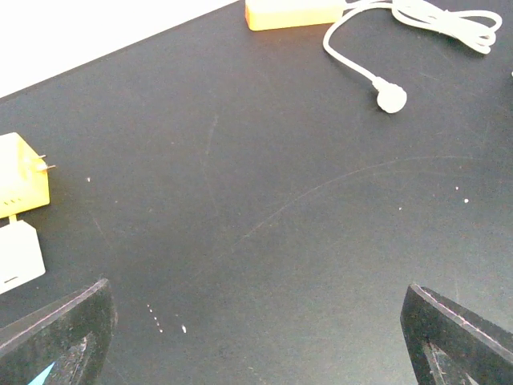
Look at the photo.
If this photo were turned upside down, which would then appear higher in it: the yellow cube socket at 24,176 or the white plug block at 22,265?
1: the white plug block
2: the yellow cube socket

1: the white plug block

Are both of these false from the camera's view: 'the yellow cube socket at 24,176 is right of the gripper' and 'the gripper is left of the yellow cube socket at 24,176'?
1: yes
2: no

1: yes

